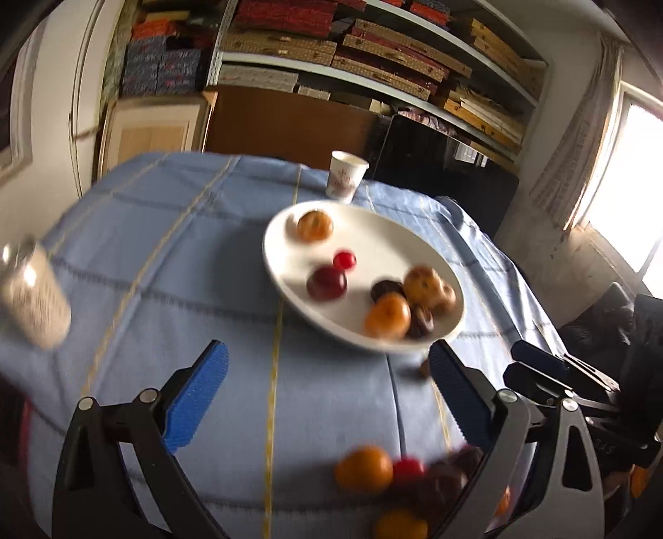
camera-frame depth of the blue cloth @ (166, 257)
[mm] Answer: The depth is 249 millimeters.
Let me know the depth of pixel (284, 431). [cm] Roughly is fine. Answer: Somewhere near 16 centimeters.
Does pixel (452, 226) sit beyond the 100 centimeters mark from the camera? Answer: No.
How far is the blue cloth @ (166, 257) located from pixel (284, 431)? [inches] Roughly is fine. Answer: Approximately 9 inches.
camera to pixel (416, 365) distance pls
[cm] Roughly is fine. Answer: Approximately 24 centimeters.
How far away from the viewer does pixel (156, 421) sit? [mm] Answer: Depth: 53 millimeters.
